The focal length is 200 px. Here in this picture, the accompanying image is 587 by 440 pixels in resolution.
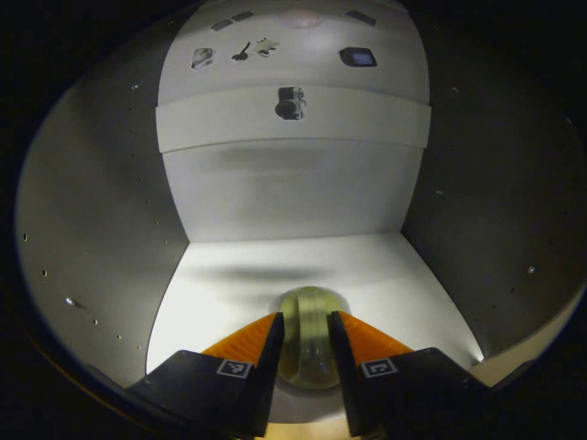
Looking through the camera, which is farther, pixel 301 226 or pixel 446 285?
pixel 301 226

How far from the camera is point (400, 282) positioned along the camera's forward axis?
0.688 ft

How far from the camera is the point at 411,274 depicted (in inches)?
8.66

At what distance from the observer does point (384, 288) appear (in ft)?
0.669

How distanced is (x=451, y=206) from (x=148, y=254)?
0.363m

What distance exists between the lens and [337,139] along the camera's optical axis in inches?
8.55

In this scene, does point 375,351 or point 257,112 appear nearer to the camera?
point 375,351

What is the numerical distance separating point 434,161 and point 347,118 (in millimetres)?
133

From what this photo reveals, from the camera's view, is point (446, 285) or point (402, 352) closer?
point (402, 352)

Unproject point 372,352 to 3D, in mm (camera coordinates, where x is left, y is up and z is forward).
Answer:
(-39, -76, 72)

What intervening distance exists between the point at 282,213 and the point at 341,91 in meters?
0.201

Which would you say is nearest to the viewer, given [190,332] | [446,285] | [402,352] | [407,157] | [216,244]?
[402,352]

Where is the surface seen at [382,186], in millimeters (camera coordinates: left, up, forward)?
(-126, 56, 255)

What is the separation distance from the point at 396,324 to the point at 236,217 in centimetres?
25.5

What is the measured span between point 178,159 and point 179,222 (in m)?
0.107

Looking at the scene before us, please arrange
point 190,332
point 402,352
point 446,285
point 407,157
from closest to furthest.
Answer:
1. point 402,352
2. point 190,332
3. point 446,285
4. point 407,157

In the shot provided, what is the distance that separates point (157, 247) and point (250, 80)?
25.3 cm

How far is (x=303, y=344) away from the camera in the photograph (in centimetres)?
10.3

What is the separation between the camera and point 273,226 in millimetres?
287

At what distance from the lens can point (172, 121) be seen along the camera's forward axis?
7.31 inches

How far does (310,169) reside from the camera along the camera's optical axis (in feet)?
0.788

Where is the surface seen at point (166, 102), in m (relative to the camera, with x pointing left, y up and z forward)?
(0.169, 0.173, 0.170)

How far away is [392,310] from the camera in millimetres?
174
